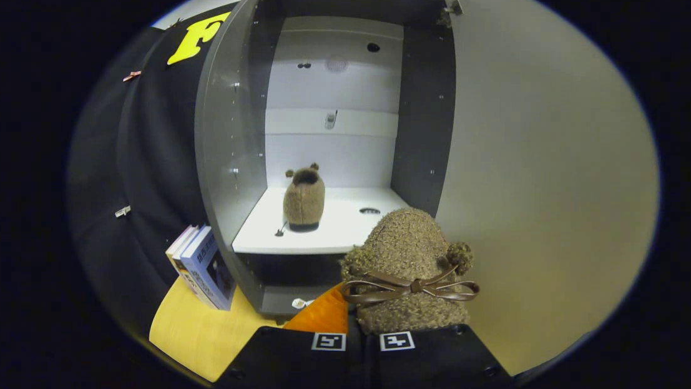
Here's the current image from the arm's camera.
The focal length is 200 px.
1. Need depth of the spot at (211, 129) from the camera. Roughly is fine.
0.21m.
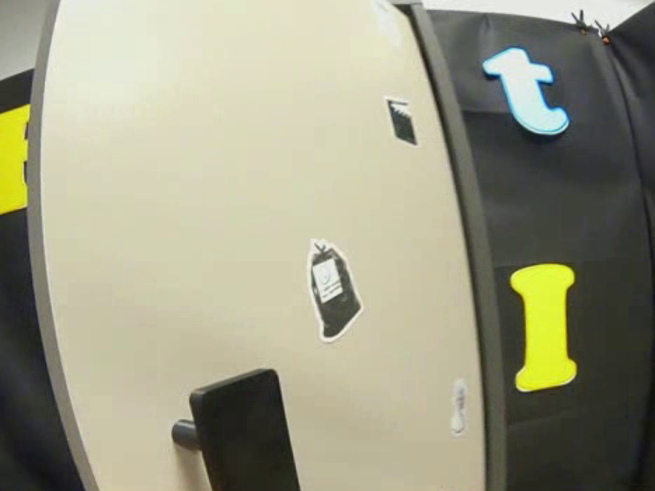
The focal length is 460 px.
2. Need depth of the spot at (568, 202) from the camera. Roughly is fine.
1.00m.
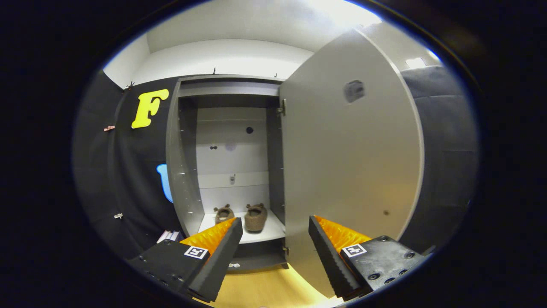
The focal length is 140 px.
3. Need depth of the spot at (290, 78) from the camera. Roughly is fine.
0.34m.
